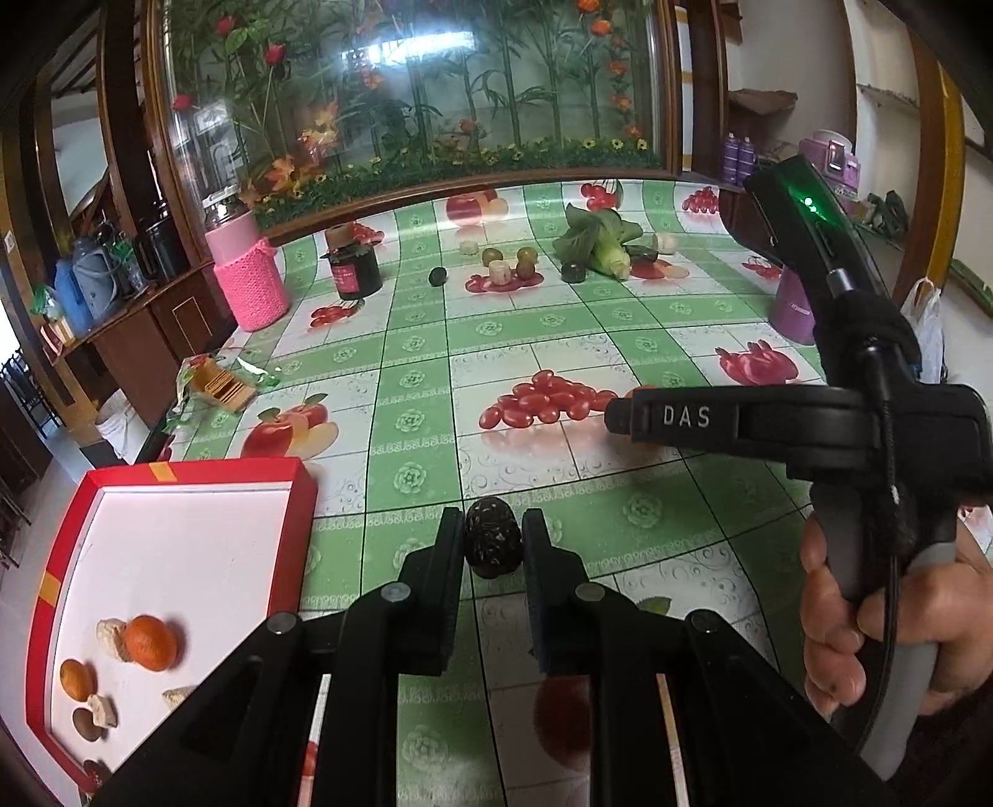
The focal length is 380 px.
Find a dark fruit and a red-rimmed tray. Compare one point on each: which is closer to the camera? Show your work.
Dark fruit: at (494, 550), depth ~ 10.8 cm
Red-rimmed tray: at (202, 547), depth ~ 18.2 cm
Comparison: 10.8 < 18.2
Closer: dark fruit
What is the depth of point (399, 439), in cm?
24.4
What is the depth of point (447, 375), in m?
0.289
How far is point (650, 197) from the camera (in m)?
0.495
